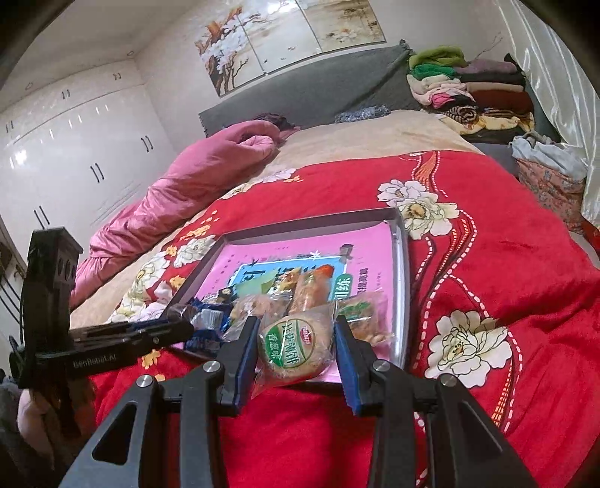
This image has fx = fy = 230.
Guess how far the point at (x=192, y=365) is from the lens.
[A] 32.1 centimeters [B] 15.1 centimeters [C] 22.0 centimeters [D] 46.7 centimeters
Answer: [C]
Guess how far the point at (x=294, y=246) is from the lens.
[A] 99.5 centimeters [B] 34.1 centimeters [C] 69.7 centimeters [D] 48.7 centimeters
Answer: [B]
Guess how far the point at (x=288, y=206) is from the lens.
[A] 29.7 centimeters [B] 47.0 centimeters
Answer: [B]
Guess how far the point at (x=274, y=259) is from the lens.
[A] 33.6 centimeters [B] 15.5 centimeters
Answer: [A]
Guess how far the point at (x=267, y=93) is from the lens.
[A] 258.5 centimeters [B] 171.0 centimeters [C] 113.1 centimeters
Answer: [B]
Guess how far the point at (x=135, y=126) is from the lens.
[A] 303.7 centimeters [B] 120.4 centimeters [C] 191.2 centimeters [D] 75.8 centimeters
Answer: [C]
